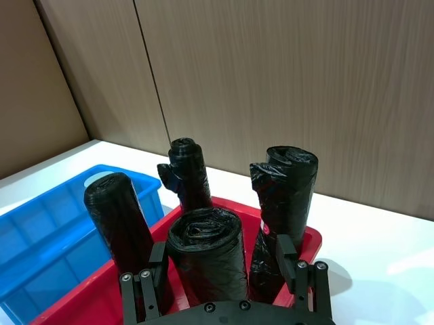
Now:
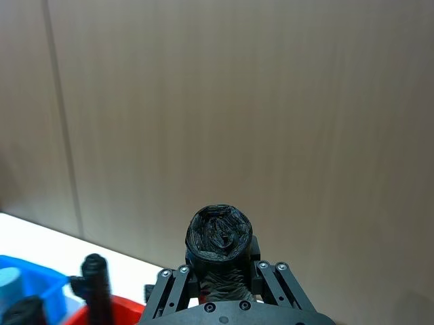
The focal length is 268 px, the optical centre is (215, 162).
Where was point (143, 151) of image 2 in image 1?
[229, 27]
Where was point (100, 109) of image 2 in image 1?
out of view
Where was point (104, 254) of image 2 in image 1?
hidden
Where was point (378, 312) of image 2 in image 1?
out of view
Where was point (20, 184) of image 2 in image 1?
[112, 109]
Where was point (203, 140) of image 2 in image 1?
out of view
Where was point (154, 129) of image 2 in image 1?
out of view
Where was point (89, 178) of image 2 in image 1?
[172, 84]
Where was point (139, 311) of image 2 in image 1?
[244, 212]
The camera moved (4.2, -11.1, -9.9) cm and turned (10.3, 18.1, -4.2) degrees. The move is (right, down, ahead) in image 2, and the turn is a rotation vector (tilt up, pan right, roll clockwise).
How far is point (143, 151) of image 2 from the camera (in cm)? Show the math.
Match in image 1: (229, 27)
Lens distortion: small
With the camera's turn undone = (229, 27) rotated by (-10.3, -18.1, 4.2) degrees = (152, 79)
Shift in y = 79 - 151 = -72 px
Pixels from centre = 79 - 162 = -83 px
Depth = (focal length · move down - pixels from centre · move ahead) / shift = (268 · (-11.1) - (-83) · (-9.9)) / (-72) = (-2974.8 - 821.7) / (-72) = -3796.5 / (-72) = 52.7 cm
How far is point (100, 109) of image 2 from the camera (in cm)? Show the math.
Match in image 1: out of view, so can't triangulate
Depth ≈ 53.4 cm
